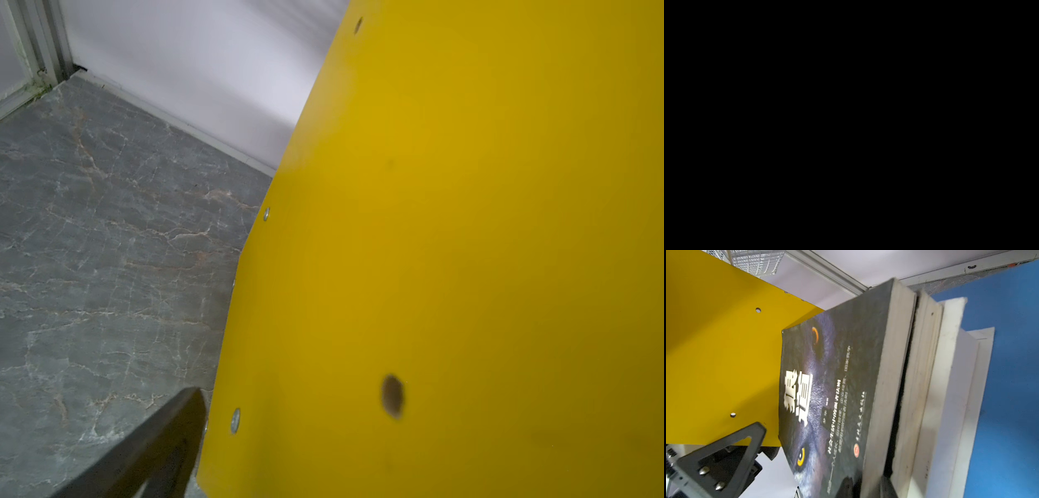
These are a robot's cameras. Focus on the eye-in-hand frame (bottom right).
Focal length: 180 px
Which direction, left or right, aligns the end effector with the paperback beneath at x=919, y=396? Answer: Right, no doubt.
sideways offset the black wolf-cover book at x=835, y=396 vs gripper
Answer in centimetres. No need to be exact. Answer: Roughly 2 cm to the left.
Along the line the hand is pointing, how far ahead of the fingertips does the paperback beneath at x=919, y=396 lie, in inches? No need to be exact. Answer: 1 in from the fingertips.
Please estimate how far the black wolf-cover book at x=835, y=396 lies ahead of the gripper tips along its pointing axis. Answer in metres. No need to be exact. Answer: 0.04 m or so.
